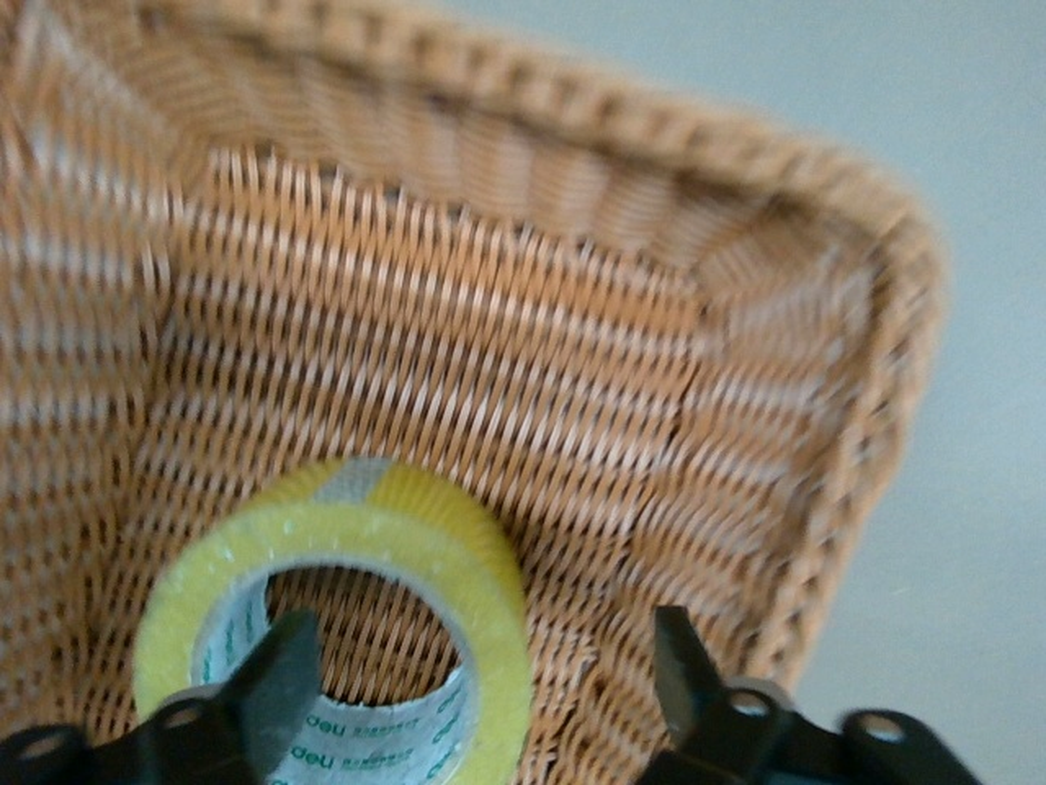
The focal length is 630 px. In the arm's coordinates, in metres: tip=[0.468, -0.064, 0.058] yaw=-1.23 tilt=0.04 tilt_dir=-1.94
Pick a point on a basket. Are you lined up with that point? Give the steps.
Basket: pixel (492, 375)
Spot straight below the gripper: (485, 618)
Error right in the image ≈ 0.003 m
Error up in the image ≈ 0.058 m
Image right, in the arm's axes = (cos(yaw), sin(yaw)) = (cos(-1.23), sin(-1.23)) = (0.334, -0.942)
Image up, in the arm's axes = (-sin(yaw), cos(yaw)) = (0.942, 0.334)
Move = error right · image right + error up · image up = 0.003 · (0.334, -0.942) + 0.058 · (0.942, 0.334) = (0.056, 0.017) m
Goal = tip + move = (0.468, -0.064) + (0.056, 0.017) = (0.524, -0.047) m
Length of the move = √(0.056² + 0.017²) = 0.059 m
Lined up (within 0.02 m)? 0.059 ≥ 0.02, so no
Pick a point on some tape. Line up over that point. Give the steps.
Tape: pixel (479, 571)
Spot straight below the gripper: (485, 618)
Error right in the image ≈ -0.002 m
Error up in the image ≈ 0.012 m
Image right, in the arm's axes = (cos(yaw), sin(yaw)) = (cos(-1.23), sin(-1.23)) = (0.334, -0.942)
Image up, in the arm's axes = (-sin(yaw), cos(yaw)) = (0.942, 0.334)
Move = error right · image right + error up · image up = -0.002 · (0.334, -0.942) + 0.012 · (0.942, 0.334) = (0.011, 0.006) m
Goal = tip + move = (0.468, -0.064) + (0.011, 0.006) = (0.479, -0.058) m
Length of the move = √(0.011² + 0.006²) = 0.013 m
Lined up before moving (within 0.02 m)? 0.013 < 0.02, so yes
